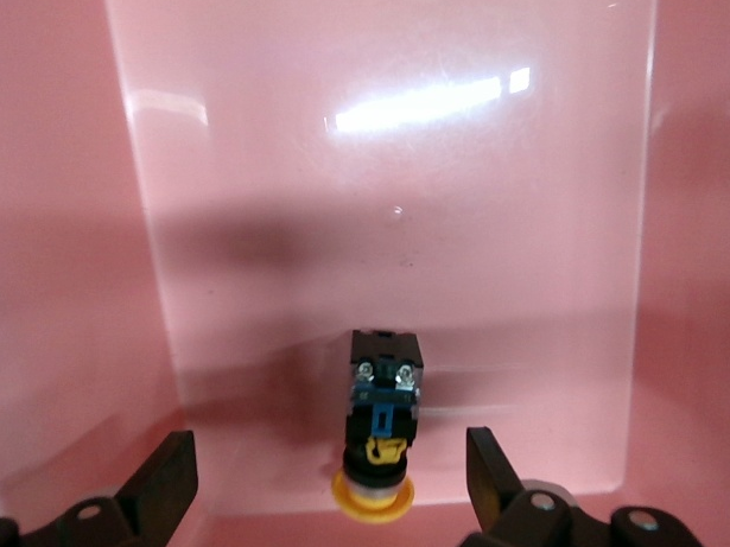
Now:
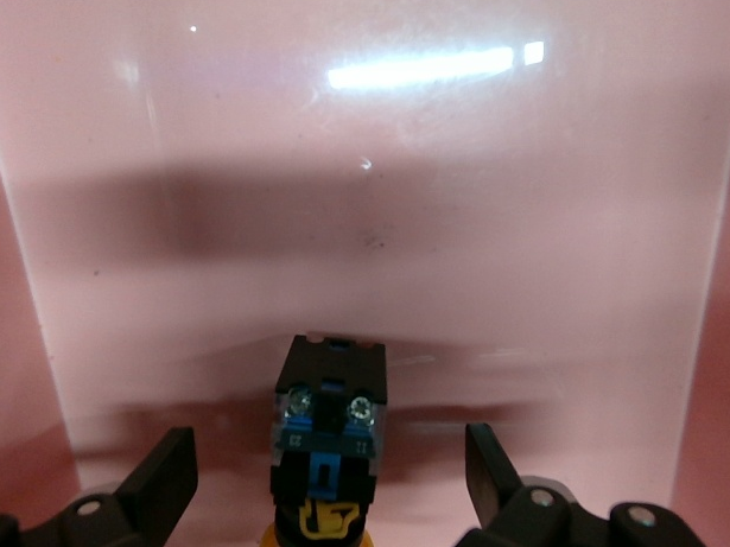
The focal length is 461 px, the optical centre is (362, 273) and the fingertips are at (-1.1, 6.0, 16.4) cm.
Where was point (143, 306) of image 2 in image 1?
[243, 314]
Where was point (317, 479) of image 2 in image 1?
[378, 422]
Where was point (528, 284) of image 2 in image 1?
[514, 288]
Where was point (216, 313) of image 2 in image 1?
[296, 317]
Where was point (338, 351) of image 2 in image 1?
[385, 339]
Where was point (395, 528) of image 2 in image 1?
[427, 473]
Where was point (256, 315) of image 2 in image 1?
[325, 317]
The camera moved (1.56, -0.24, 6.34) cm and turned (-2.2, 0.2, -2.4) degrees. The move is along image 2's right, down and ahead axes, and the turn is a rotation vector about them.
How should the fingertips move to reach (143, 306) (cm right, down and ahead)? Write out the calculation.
Match in image 1: (243, 314)
Lens distortion: small
Corrected for the turn = (243, 314) rotated by (2.2, -0.2, 2.4) degrees = (240, 291)
Shift in x = 240 − 143 = 97 px
Pixels from centre = 240 − 362 = -122 px
Depth = (focal length × move right − pixels from centre × move ahead) ÷ shift = (461 × 1.56 − (-122) × 6.34) ÷ 97 = (719.16 − (-773.48)) ÷ 97 = 1492.64 ÷ 97 = 15.4 cm
Right of the camera = (x − centre x) × depth ÷ focal length = (143 − 362) × 15.4 ÷ 461 = -7.3 cm
Down from the camera = (y − centre y) × depth ÷ focal length = (306 − 273) × 15.4 ÷ 461 = 1.1 cm
From the fingertips = (right, down, depth) − fingertips = (-7.3, 1.1, 15.4) − (-1.1, 6.0, 16.4) = (-6.2, -4.9, -1.0) cm
Would closing now pinch that exact spot? no
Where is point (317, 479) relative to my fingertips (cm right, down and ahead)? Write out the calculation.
Match in image 1: (378, 422)
Lens distortion: small
Corrected for the turn = (378, 422) rotated by (2.2, -0.2, 2.4) degrees = (370, 403)
Shift in y = 403 − 479 = -76 px
Pixels from centre = 403 − 273 = 130 px
Depth = (focal length × move down − pixels from centre × move ahead) ÷ shift = (461 × (-0.24) − 130 × 6.34) ÷ (-76) = (-110.64 − 824.2) ÷ (-76) = -934.84 ÷ (-76) = 12.3 cm
Right of the camera = (x − centre x) × depth ÷ focal length = (317 − 362) × 12.3 ÷ 461 = -1.2 cm
Down from the camera = (y − centre y) × depth ÷ focal length = (479 − 273) × 12.3 ÷ 461 = 5.5 cm
From the fingertips = (right, down, depth) − fingertips = (-1.2, 5.5, 12.3) − (-1.1, 6.0, 16.4) = (-0.1, -0.5, -4.1) cm
Would closing now pinch that exact spot? maybe
